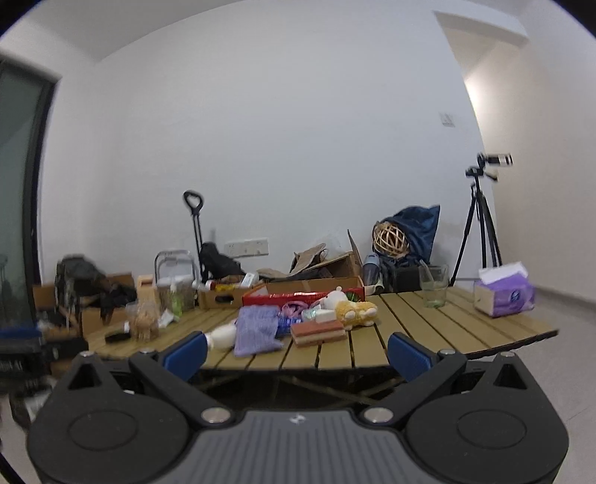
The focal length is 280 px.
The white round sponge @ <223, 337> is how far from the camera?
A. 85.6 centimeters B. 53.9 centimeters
B.
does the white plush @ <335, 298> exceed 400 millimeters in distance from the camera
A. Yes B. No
A.
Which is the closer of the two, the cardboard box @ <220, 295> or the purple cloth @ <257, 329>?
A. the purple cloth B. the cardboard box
A.
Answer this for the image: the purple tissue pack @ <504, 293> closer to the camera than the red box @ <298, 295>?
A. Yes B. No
A.
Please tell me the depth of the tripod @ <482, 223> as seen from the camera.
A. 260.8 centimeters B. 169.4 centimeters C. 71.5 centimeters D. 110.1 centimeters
D.
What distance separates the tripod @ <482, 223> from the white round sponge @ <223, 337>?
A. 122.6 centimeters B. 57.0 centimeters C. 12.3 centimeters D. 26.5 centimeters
A.
